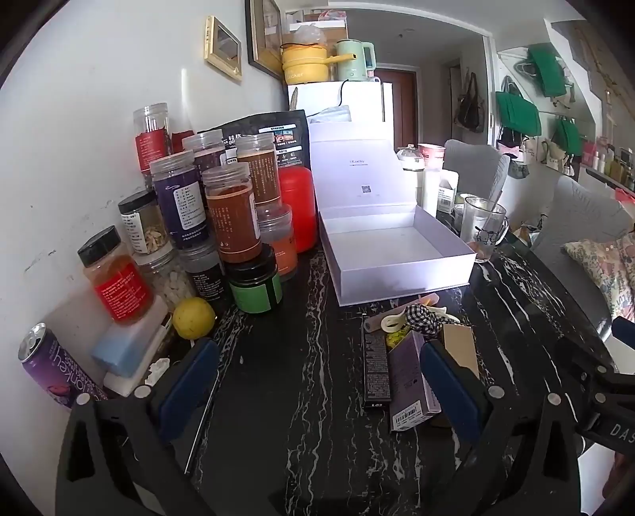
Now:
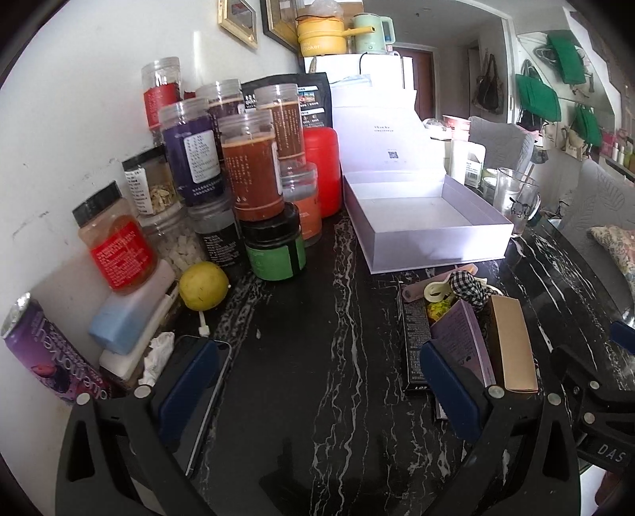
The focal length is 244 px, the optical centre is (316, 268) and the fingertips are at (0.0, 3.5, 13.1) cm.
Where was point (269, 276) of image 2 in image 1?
[250, 309]
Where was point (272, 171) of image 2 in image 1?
[250, 220]
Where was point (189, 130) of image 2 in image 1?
[177, 183]
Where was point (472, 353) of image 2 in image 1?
[418, 377]
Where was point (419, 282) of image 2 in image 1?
[383, 313]
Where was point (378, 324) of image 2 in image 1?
[343, 351]
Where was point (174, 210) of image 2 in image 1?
[166, 251]
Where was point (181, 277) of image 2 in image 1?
[174, 311]
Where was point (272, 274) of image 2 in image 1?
[253, 308]
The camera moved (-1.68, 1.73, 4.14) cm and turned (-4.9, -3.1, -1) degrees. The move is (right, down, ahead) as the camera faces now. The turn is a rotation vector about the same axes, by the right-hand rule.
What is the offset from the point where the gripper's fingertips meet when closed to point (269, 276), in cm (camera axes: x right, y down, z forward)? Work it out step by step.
In image 1: (250, 309)
Lens distortion: too large to triangulate
Depth ≈ 28.5 cm
Right of the camera = (x − centre x) × depth / focal length = (269 − 316) × 28.5 / 244 = -5.5 cm
Down from the camera = (y − centre y) × depth / focal length = (276 − 268) × 28.5 / 244 = 0.9 cm
From the fingertips = (right, down, depth) − fingertips = (-5.5, 0.9, 28.5) − (0.0, 3.5, 13.1) = (-5.5, -2.6, 15.4) cm
Between the fingers? no
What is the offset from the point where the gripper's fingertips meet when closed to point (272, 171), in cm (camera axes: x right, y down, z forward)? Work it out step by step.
In image 1: (250, 220)
Lens distortion: too large to triangulate
Depth ≈ 23.5 cm
Right of the camera ≈ -4.5 cm
Down from the camera ≈ -10.0 cm
From the fingertips = (right, down, depth) − fingertips = (-4.5, -10.0, 23.5) − (0.0, 3.5, 13.1) = (-4.5, -13.5, 10.4) cm
Between the fingers? no
